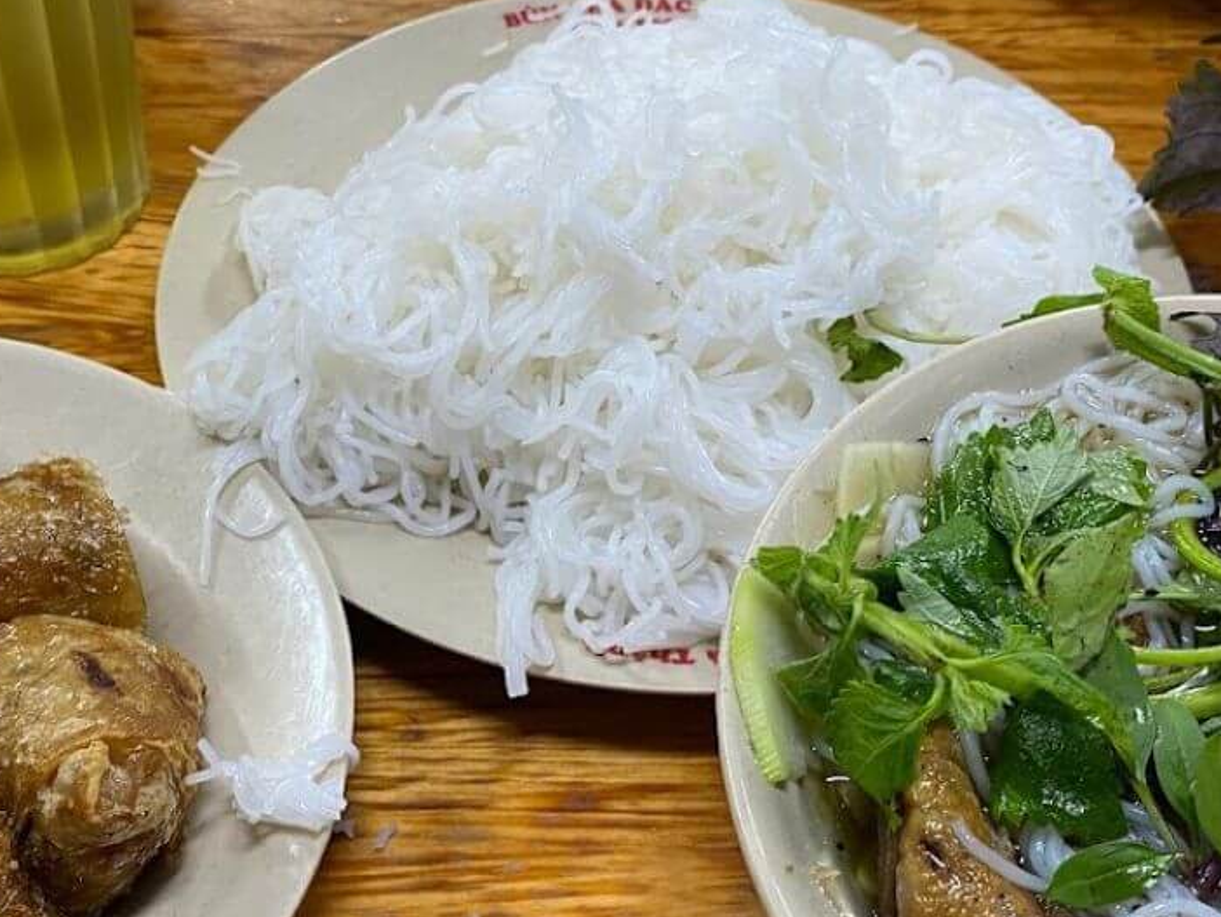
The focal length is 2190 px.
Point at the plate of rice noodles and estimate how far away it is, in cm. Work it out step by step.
Location: (607, 291)
Edge pixels: (202, 427), (1103, 133)
Size in the image = sqrt((1103 - 202)**2 + (427 - 133)**2) = 948 px
Physical size ~ 21.1 cm
Depth = focal length * physical size / size in the image = 2190 * 21.1 / 948 = 48.7 cm
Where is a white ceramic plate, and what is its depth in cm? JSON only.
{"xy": [327, 155], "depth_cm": 53.5}
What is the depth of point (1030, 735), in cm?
34.8
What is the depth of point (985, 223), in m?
0.513
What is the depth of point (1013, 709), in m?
0.350
